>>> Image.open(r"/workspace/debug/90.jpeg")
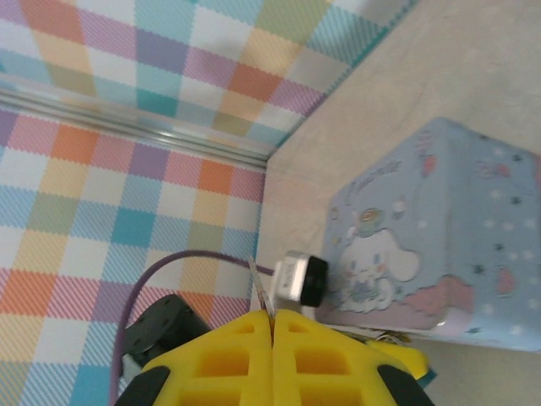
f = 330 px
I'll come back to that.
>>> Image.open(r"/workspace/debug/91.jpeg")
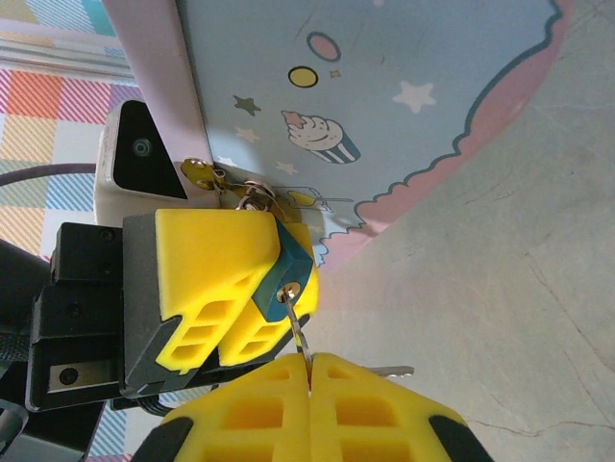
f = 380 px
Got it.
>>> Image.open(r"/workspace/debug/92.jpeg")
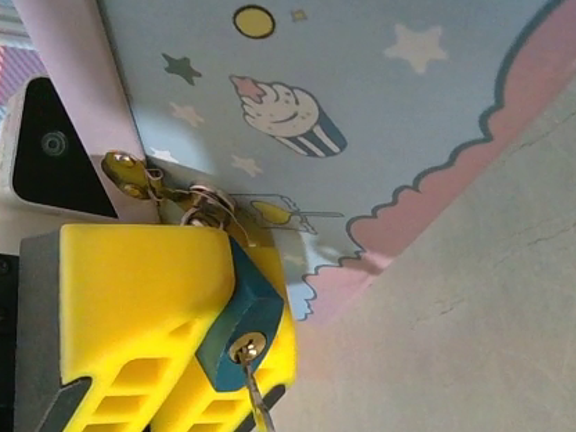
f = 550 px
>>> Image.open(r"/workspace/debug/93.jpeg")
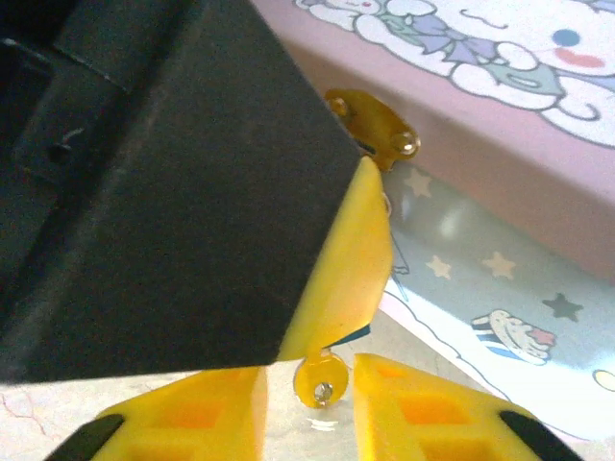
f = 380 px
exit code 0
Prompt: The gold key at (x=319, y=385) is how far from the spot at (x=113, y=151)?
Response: 7.0 cm

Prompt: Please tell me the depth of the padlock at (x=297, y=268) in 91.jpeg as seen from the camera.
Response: 10.9 cm

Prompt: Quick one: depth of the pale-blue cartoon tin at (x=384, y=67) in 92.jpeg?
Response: 7.0 cm

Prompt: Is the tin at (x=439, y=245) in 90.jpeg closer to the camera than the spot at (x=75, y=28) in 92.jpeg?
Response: no

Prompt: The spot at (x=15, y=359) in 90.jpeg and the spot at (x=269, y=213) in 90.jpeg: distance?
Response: 59.5 cm

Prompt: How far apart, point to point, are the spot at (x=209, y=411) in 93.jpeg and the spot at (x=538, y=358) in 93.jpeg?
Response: 7.7 cm

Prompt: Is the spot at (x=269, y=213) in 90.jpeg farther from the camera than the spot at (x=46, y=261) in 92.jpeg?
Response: yes

